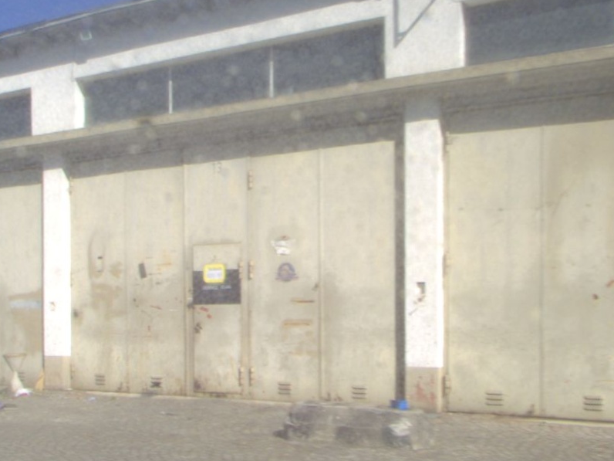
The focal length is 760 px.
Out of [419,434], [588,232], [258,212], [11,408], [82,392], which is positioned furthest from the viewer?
[82,392]

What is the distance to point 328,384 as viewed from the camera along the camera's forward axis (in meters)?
10.0

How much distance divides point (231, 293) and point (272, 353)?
1047 millimetres

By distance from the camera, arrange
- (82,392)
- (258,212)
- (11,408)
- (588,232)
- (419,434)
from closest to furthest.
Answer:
(419,434) → (588,232) → (11,408) → (258,212) → (82,392)

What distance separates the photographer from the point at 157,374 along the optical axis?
1110 cm

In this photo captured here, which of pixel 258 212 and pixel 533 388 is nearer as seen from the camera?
pixel 533 388

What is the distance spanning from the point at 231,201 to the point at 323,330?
224 cm

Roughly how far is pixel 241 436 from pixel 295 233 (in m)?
3.34

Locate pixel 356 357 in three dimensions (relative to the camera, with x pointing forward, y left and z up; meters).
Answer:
(9.89, -0.64, -1.59)

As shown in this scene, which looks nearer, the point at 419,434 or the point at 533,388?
the point at 419,434

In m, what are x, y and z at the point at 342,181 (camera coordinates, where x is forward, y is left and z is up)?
(10.18, -0.44, 0.61)

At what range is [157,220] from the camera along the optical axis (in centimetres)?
1131

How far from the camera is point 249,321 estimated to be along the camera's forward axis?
10586 millimetres

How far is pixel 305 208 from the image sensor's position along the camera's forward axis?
10340mm

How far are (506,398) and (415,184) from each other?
2.69m

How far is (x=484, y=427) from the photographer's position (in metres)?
8.52

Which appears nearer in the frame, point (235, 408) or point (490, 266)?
point (490, 266)

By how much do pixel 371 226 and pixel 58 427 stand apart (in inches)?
180

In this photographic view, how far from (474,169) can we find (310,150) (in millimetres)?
2191

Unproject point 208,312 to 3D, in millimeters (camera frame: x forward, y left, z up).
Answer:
(10842, 1437, -1138)

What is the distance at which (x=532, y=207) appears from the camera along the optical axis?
9163mm

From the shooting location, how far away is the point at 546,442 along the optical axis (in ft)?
25.7

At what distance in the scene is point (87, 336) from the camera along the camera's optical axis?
1172 centimetres
